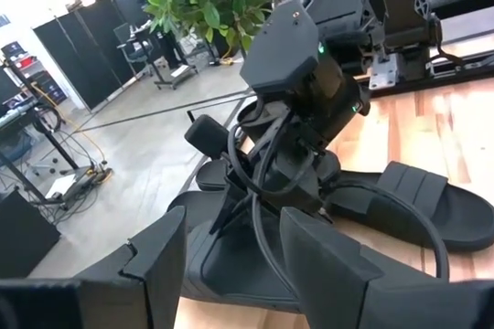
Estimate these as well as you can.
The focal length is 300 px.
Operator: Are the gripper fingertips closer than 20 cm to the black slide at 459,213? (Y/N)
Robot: N
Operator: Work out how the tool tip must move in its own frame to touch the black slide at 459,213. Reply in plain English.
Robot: Move the gripper 29.5 cm to the right, 11.9 cm down and 22.1 cm forward.
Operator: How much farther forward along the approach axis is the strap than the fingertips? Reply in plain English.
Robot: Roughly 24.4 cm ahead of the tips.
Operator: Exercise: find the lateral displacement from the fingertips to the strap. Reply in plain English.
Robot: 25.3 cm to the right.
